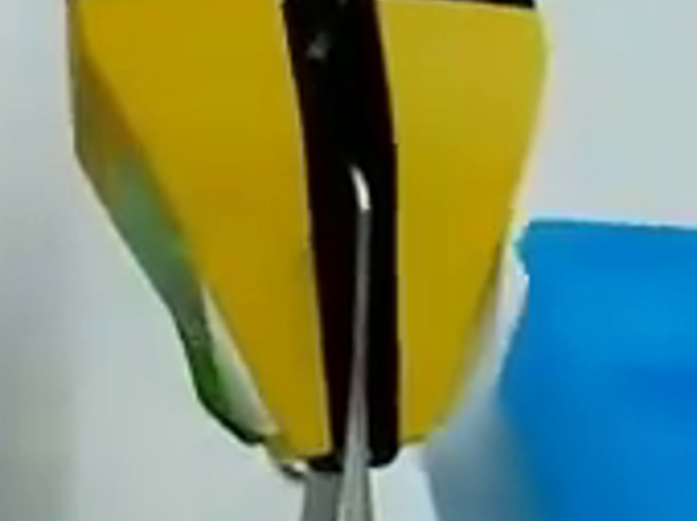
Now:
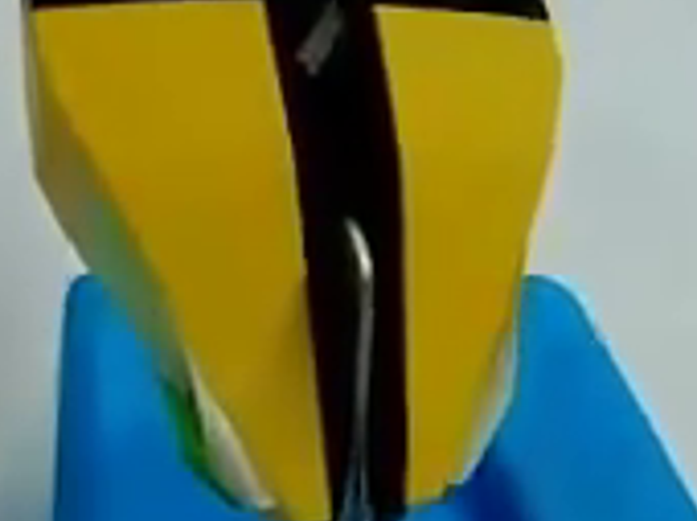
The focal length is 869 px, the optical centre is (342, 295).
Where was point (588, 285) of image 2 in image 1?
out of view
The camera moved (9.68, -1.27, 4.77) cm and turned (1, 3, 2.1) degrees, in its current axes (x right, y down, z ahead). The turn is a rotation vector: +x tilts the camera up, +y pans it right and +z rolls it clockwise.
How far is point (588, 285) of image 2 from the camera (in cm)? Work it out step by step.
Same point in image 1: out of view, so can't triangulate
Depth by eye: about 31.8 cm
